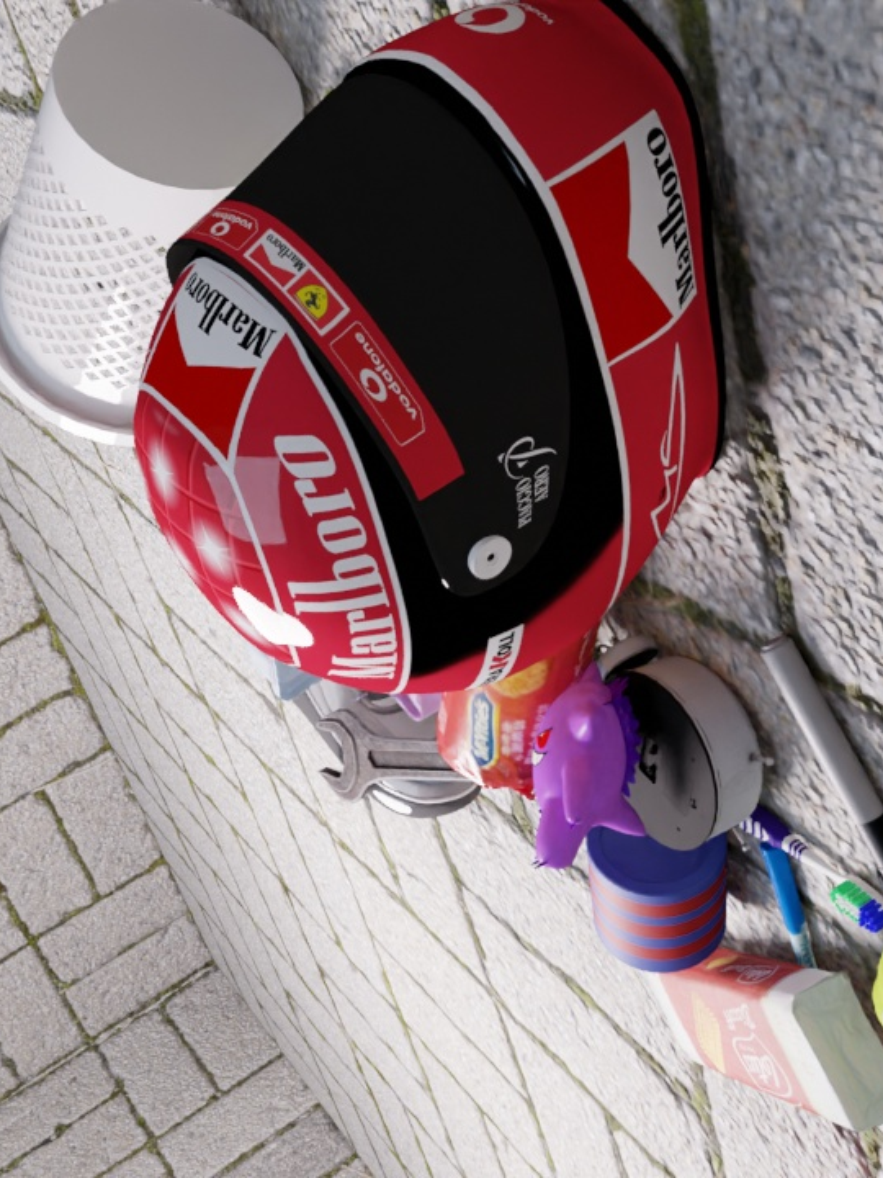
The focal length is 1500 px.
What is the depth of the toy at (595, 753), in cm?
74.3
